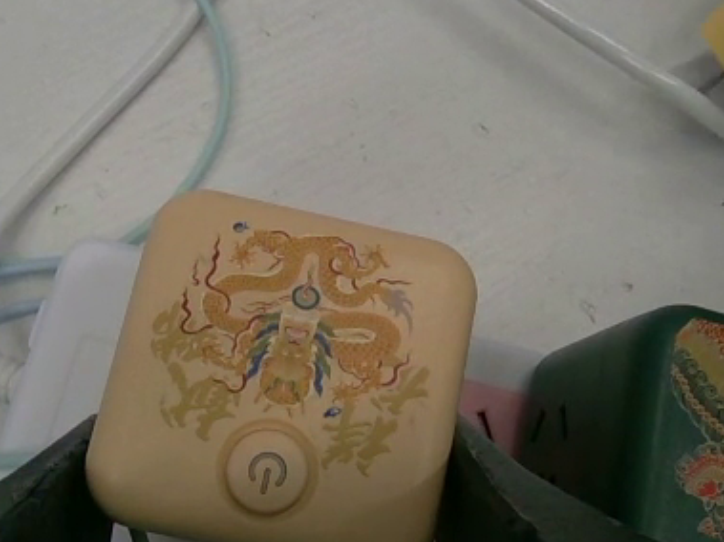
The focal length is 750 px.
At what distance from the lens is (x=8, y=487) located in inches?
3.92

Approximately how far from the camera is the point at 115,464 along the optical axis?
0.11 metres

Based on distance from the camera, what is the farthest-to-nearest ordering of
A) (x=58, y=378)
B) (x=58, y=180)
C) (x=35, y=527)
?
(x=58, y=180) → (x=58, y=378) → (x=35, y=527)

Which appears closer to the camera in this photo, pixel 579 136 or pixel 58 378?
pixel 58 378

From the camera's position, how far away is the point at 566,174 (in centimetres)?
23.6

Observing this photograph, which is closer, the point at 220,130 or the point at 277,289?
the point at 277,289

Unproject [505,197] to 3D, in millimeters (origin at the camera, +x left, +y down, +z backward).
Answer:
(-43, -22, -232)

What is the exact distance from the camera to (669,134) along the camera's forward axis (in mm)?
245

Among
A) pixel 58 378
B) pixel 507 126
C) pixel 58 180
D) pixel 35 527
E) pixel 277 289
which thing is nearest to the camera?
pixel 35 527

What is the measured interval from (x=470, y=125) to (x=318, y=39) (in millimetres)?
56

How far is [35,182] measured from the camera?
0.21 m

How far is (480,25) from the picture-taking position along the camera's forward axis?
0.814 ft

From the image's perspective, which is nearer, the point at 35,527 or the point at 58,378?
the point at 35,527

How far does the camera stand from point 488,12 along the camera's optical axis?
9.84 inches

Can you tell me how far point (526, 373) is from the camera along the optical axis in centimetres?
17.7

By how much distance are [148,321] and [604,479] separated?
0.266ft

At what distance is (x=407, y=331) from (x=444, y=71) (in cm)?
14.4

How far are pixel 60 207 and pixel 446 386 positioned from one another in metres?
0.14

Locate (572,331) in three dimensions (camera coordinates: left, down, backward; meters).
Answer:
(-0.061, 0.018, -0.222)

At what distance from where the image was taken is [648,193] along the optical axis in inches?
9.36

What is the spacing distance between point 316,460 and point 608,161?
165mm

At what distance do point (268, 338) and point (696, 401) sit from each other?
0.231 feet

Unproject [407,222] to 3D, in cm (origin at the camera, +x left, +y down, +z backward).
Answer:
(-1.3, -1.4, -22.5)
